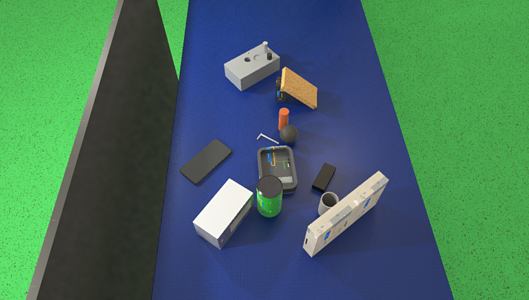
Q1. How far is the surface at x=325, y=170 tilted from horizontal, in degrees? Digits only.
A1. 0

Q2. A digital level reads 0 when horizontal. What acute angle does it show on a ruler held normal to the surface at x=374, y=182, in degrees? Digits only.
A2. 90

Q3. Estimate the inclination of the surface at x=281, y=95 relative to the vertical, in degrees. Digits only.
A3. 0

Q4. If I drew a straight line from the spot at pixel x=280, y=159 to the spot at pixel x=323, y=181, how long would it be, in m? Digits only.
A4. 0.15

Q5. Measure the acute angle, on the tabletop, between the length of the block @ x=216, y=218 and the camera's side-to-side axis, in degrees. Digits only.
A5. 56

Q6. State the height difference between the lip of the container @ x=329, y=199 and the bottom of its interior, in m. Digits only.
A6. 0.06

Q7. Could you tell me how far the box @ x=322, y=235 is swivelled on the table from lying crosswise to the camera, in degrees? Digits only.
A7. 38

